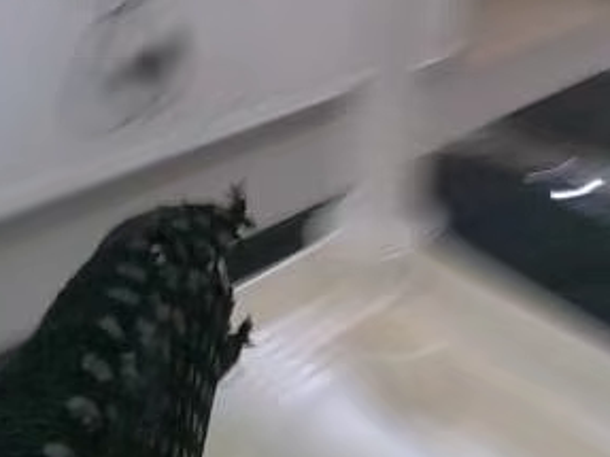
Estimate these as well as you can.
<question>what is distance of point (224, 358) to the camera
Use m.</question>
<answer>0.099 meters.</answer>
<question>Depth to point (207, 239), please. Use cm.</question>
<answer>9.2 centimeters.</answer>
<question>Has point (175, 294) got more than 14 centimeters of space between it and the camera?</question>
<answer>No.</answer>
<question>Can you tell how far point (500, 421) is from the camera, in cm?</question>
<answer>34.9 centimeters.</answer>
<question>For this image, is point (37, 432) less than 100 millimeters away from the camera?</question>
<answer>Yes.</answer>
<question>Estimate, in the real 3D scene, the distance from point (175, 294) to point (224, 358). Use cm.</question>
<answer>1.8 centimeters.</answer>
